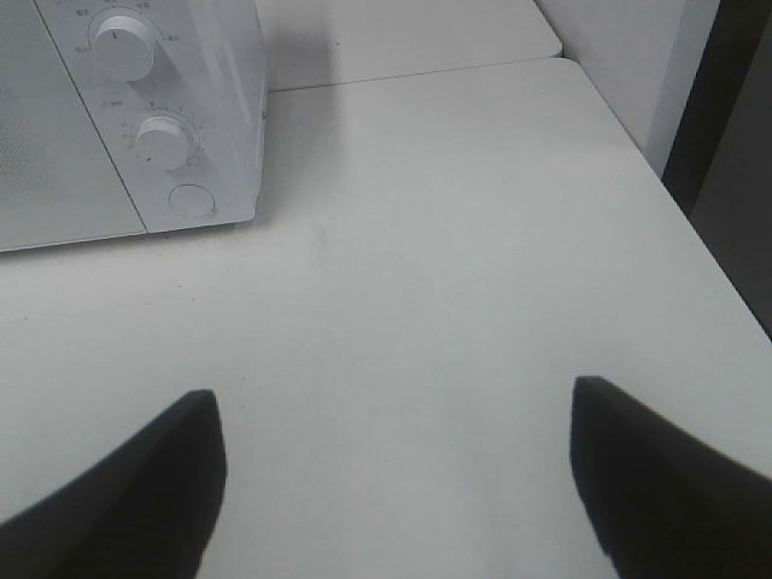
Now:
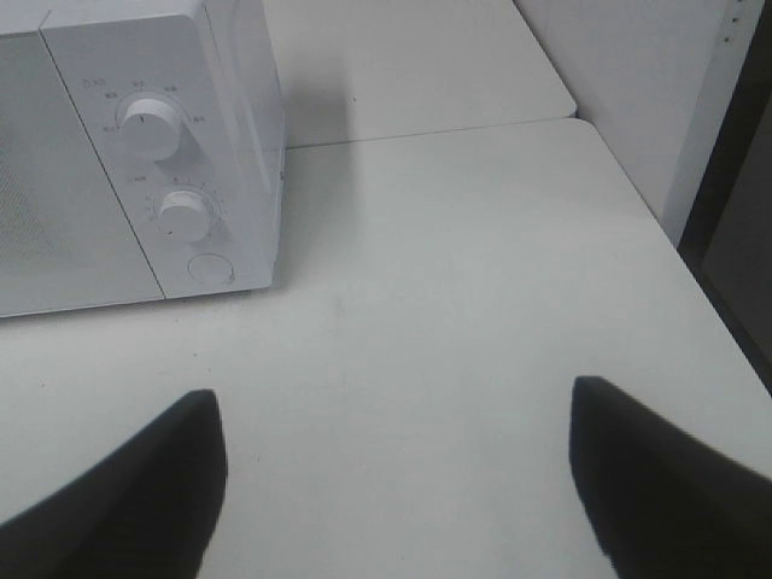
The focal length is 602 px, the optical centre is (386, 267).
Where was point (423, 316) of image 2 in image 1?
[407, 248]
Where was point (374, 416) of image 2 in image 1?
[357, 341]
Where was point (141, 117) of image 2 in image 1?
[113, 33]
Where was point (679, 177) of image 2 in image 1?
[662, 105]
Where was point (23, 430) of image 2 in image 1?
[8, 358]
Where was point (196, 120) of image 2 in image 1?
[170, 39]
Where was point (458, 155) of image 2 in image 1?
[443, 95]
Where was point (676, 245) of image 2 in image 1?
[661, 177]
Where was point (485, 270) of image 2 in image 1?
[468, 204]
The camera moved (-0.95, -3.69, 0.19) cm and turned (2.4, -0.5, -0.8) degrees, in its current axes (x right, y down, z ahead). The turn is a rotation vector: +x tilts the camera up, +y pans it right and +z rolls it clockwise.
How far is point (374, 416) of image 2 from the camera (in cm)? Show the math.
Same point in image 1: (357, 341)
Lens distortion: small
With the camera's turn undone = (357, 341) rotated by (-2.4, 0.5, 0.8) degrees = (361, 366)
Disparity in y = 366 - 416 = -50 px
Pixels from centre = 366 - 267 = 99 px
Depth = (focal length · move down - pixels from centre · move ahead) / disparity = (602 · (-3.69) - 99 · 0.19) / (-50) = (-2221.38 - 18.81) / (-50) = -2240.19 / (-50) = 44.8 cm
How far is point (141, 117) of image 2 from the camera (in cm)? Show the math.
Same point in image 1: (113, 33)
Lens distortion: small
With the camera's turn undone = (113, 33) rotated by (-2.4, 0.5, 0.8) degrees = (126, 59)
Disparity in y = 59 - 117 = -58 px
Pixels from centre = 59 - 267 = -208 px
Depth = (focal length · move down - pixels from centre · move ahead) / disparity = (602 · (-3.69) - (-208) · 0.19) / (-58) = (-2221.38 - (-39.52)) / (-58) = -2181.86 / (-58) = 37.6 cm
